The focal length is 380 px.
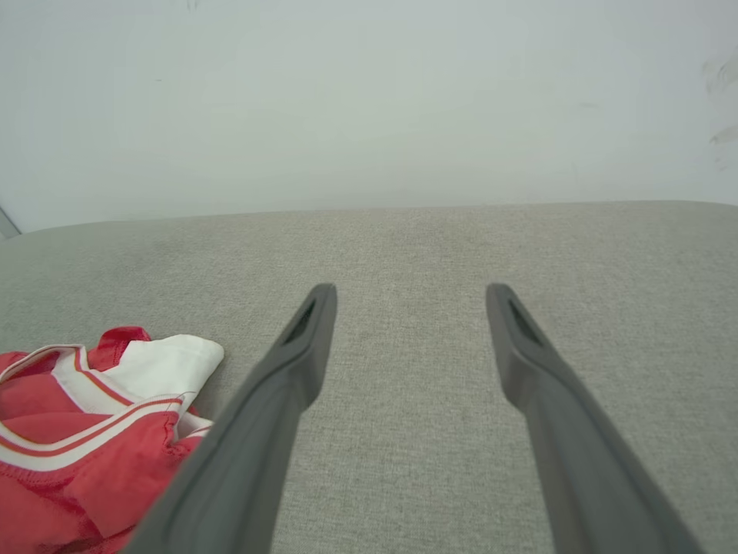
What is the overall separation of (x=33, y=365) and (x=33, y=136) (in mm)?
698

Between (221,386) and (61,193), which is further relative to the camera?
(61,193)

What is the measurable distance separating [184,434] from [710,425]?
11.97 inches

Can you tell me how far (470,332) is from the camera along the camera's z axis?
0.899 ft

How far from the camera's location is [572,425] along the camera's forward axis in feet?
0.212

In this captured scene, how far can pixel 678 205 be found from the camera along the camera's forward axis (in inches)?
15.48

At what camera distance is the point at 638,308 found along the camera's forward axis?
10.50 inches

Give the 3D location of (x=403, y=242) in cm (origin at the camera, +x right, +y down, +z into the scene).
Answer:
(3.7, -3.6, 39.1)

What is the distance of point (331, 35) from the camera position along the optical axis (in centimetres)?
52.9

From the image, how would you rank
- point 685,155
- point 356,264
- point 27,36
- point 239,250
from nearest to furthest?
point 356,264 < point 239,250 < point 685,155 < point 27,36

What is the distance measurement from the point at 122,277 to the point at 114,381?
7.75 inches

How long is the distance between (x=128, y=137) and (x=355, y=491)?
747mm

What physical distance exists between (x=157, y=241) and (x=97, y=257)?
7.1 cm

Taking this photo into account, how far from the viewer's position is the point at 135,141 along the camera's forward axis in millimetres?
701

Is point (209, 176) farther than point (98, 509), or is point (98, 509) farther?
point (209, 176)

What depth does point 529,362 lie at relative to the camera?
0.077 metres

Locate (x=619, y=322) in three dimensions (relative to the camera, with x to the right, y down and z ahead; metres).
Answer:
(0.186, 0.034, 0.260)

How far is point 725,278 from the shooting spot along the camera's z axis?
0.917 feet

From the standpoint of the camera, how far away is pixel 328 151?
63.2 centimetres

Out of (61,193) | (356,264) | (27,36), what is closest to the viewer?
(356,264)

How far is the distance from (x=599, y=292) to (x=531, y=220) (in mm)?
137

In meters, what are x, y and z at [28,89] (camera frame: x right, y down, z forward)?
(-0.607, -0.333, 0.685)

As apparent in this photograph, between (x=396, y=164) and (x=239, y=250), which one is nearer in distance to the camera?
(x=239, y=250)
